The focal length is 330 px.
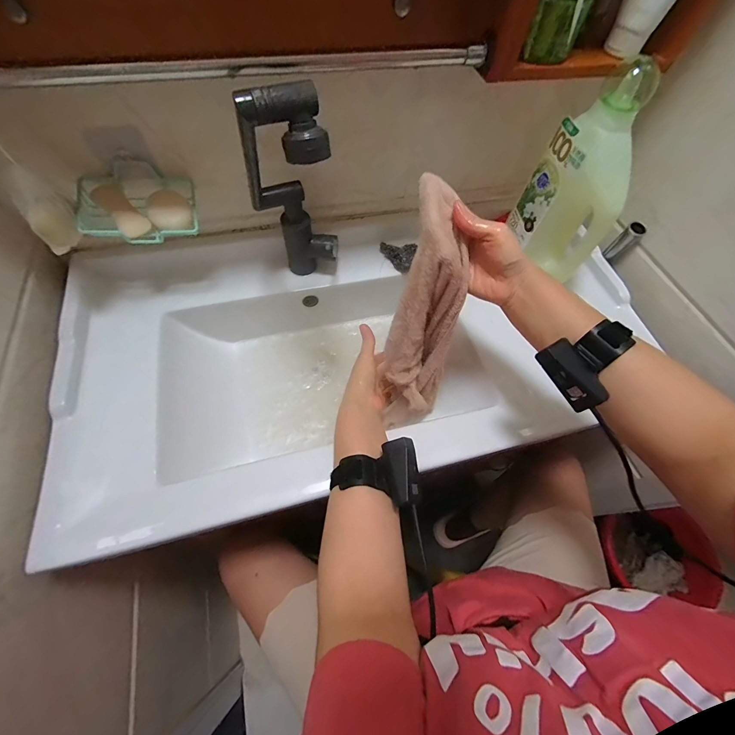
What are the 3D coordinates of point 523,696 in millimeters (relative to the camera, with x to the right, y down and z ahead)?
(100, 210, 213)

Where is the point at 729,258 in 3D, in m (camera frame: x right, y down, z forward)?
(0.522, -0.158, 0.464)

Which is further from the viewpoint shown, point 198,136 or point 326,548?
point 198,136

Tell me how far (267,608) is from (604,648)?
0.482 meters

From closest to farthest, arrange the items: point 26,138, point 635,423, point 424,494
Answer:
point 635,423
point 26,138
point 424,494

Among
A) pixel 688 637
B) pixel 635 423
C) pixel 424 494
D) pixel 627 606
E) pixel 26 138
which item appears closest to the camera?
pixel 688 637

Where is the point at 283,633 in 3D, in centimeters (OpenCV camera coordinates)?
(-12.4, 39.5, 50.2)

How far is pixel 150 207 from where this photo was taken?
0.467 metres

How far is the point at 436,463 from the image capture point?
0.448m

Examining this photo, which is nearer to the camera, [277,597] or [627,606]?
[627,606]

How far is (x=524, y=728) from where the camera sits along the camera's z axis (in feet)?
0.637

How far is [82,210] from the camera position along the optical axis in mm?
452

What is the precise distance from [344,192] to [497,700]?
0.646m

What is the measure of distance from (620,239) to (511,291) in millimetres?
389

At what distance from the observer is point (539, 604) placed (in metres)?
0.384

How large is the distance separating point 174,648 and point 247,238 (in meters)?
0.781

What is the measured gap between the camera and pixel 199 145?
473 millimetres

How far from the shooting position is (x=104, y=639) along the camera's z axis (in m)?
0.476

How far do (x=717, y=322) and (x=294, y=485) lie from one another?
2.227 ft

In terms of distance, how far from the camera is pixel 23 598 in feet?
1.212

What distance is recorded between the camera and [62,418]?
431 millimetres

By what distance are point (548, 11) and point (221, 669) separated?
52.76 inches

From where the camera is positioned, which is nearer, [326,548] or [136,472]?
[326,548]
